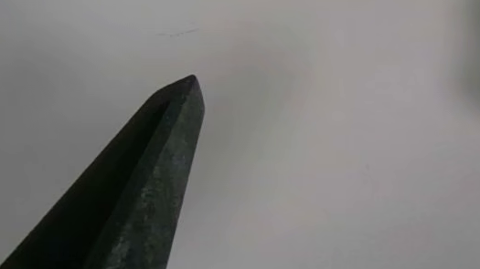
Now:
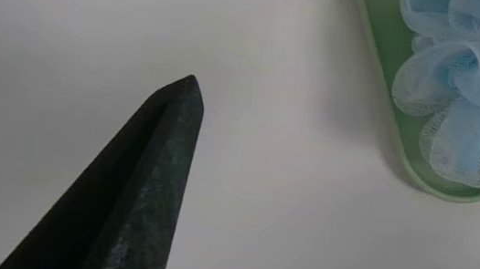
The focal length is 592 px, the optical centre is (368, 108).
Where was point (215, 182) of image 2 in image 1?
[338, 139]
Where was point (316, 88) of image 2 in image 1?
[457, 54]
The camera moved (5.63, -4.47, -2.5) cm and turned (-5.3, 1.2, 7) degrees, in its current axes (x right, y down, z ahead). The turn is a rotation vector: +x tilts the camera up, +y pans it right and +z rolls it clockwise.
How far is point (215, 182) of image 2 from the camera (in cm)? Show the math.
Same point in image 1: (338, 139)
Lens distortion: small
Without the rotation = (338, 139) rotated by (5.3, -1.2, -7) degrees = (326, 89)
Shift in x = 326 − 215 = 111 px
Pixels from centre = 326 − 368 = -42 px
Depth = (focal length × move right − pixels from centre × move ahead) / shift = (592 × 5.63 − (-42) × (-2.5)) / 111 = (3332.96 − 105) / 111 = 3227.96 / 111 = 29.1 cm
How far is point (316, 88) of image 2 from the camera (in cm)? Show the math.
Same point in image 1: (457, 54)
Lens distortion: small
Without the rotation = (457, 54) rotated by (5.3, -1.2, -7) degrees = (435, -11)
Shift in x = 435 − 316 = 119 px
Pixels from centre = 435 − 368 = 67 px
Depth = (focal length × move right − pixels from centre × move ahead) / shift = (592 × 5.63 − 67 × (-2.5)) / 119 = (3332.96 − (-167.5)) / 119 = 3500.46 / 119 = 29.4 cm
